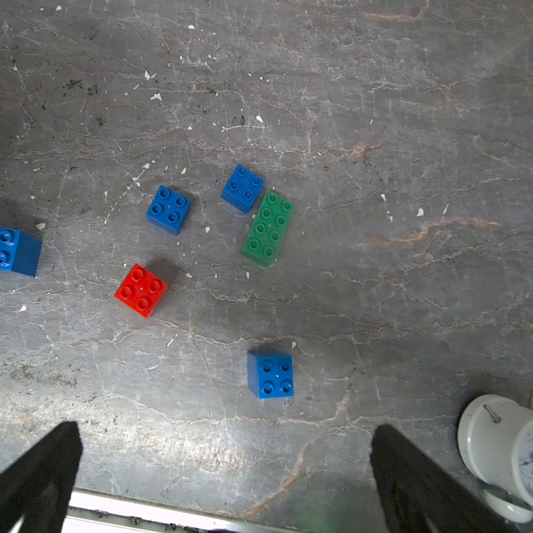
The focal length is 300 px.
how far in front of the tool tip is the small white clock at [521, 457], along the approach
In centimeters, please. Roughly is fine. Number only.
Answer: 11
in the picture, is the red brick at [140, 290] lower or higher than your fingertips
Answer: higher
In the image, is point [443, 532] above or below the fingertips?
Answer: below
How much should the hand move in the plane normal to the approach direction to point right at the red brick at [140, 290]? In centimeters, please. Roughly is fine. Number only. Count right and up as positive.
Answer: [-8, -4]
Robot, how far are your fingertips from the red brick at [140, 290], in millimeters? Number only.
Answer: 174
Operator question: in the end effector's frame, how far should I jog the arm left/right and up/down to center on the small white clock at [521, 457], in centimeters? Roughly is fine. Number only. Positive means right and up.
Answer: [26, -17]
